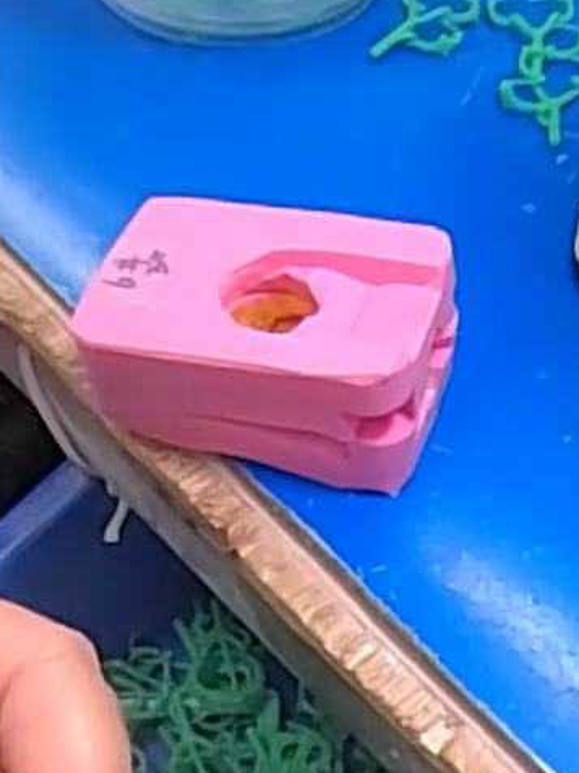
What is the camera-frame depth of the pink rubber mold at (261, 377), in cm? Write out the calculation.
Edge pixels: (72, 329), (458, 329)
Actual span across the view: about 8.2 cm
Span in pixels = 458 - 72 = 386 px
Focal length: about 1170 px
Distance from the camera = focal length * actual span / span in pixels = 1170 * 8.2 / 386 = 24.9 cm
